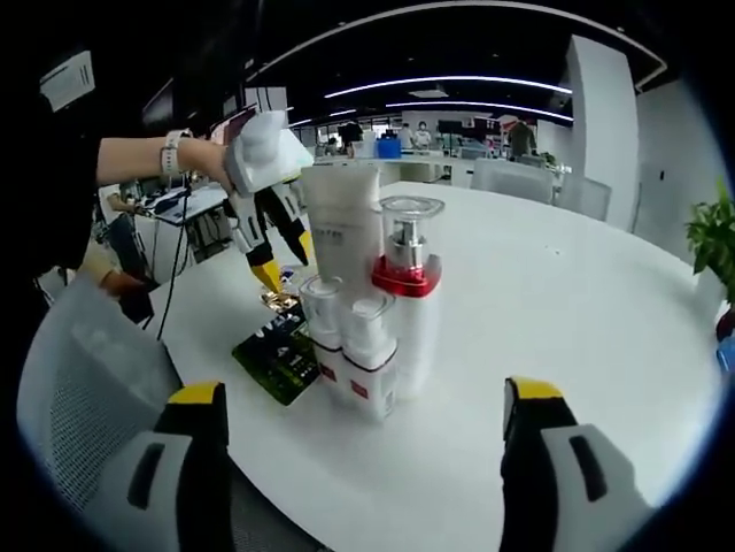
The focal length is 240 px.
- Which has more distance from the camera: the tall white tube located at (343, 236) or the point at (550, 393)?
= tall white tube located at (343, 236)
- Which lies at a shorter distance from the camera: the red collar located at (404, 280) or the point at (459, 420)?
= red collar located at (404, 280)
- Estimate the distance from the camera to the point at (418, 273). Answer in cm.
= 13.3
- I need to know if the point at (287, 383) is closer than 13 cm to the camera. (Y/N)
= N
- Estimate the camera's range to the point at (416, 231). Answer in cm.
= 12.5
